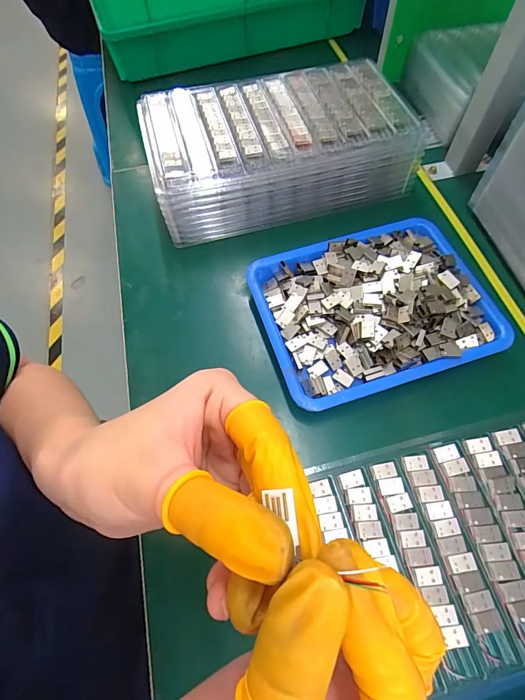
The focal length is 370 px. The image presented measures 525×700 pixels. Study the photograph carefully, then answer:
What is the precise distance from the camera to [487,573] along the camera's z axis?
0.270 m

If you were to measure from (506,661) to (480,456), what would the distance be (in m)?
0.136

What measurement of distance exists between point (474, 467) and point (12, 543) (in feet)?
1.068

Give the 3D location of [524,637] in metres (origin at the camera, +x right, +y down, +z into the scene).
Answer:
(0.179, 0.197, 0.253)

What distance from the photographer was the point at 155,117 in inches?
18.07

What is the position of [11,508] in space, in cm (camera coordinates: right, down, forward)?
(-13.4, 8.5, 19.7)

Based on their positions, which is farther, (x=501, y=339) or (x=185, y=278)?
(x=185, y=278)

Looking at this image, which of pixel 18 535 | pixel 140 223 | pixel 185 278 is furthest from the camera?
pixel 140 223

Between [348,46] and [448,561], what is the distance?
0.770 metres

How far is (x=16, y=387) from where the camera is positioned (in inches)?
10.94

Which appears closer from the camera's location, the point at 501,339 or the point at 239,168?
the point at 501,339

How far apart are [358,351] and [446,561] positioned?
17.9 cm

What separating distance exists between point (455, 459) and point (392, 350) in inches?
4.12

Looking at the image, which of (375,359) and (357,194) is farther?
(357,194)

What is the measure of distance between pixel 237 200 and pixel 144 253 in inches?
5.00

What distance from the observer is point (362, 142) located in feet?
1.292

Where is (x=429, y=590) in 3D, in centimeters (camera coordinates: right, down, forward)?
(12.0, 17.3, 26.6)

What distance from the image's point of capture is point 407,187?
449 millimetres

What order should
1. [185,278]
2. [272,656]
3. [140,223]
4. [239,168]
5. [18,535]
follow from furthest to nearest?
[140,223] → [185,278] → [239,168] → [18,535] → [272,656]

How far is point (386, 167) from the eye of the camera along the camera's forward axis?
1.352 ft

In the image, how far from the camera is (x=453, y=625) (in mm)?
256

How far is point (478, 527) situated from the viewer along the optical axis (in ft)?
0.930

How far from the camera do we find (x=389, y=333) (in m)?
0.343
